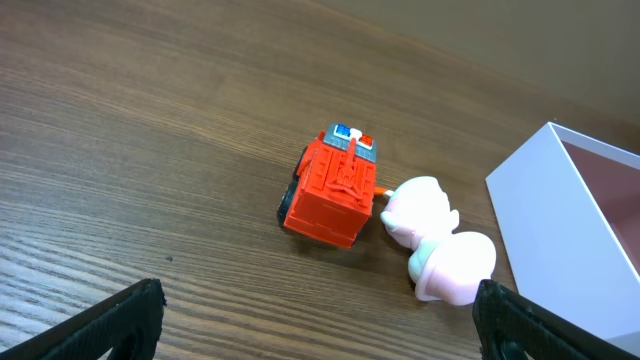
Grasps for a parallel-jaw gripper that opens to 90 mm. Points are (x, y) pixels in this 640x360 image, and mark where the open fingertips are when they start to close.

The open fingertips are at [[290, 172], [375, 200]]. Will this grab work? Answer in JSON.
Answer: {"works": true}

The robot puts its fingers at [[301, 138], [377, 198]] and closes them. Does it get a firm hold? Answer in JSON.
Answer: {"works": true}

